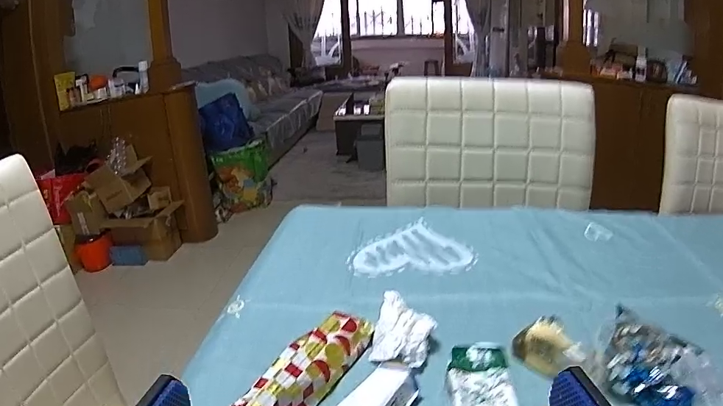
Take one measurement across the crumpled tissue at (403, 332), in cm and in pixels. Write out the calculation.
Real size ~ 5.4 cm
Opposite edges: (376, 324), (430, 340)
Size in the image = sqrt((430 - 376)**2 + (340 - 324)**2) = 56 px
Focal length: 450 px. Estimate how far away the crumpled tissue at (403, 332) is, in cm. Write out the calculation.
Distance from the camera = focal length * real size / size in the image = 450 * 5.4 / 56 = 43.4 cm
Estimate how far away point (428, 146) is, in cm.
80.4
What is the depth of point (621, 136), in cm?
188.5
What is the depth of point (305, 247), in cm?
62.8
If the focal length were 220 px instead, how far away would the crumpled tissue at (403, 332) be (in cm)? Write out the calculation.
Distance from the camera = focal length * real size / size in the image = 220 * 5.4 / 56 = 21.2 cm
